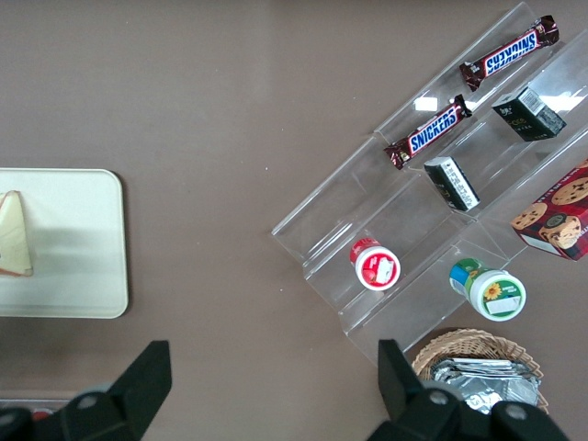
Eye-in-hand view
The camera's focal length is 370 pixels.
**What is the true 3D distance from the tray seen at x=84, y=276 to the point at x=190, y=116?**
About 32.4cm.

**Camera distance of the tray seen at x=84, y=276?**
About 61.8cm.

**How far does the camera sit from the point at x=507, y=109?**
About 47.4cm.

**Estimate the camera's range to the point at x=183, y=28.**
About 56.1cm.

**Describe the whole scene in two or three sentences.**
A clear plastic organizer on a plain brownish-grey surface holds two wrapped candy bars, two small dark boxes and a red-lidded tub, with a green-and-white tub and a red cookie box at its edge. To the left is a pale rectangular plate with a wedge of food that looks like a sandwich, and at the lower right a foil packet sits in a woven basket. Black gripper parts show along the bottom edge.

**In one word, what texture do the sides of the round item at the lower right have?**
Woven

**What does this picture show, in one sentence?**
It shows a tabletop with packaged snacks and small containers in a clear tiered organizer, a pale plate of food, and a basket holding a foil packet, seen from above a robot gripper.

